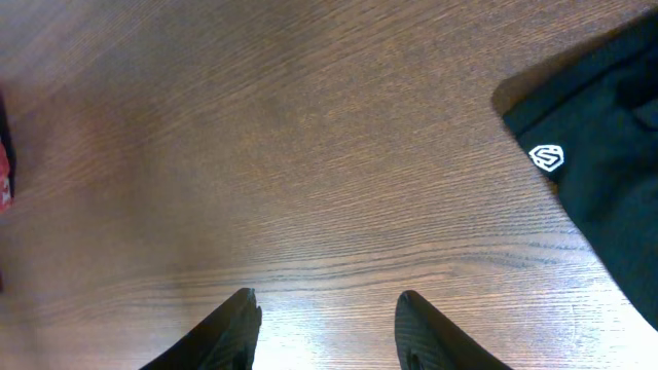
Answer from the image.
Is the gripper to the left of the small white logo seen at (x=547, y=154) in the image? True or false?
True.

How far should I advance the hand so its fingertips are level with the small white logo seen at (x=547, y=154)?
Looks like 4.2 inches.

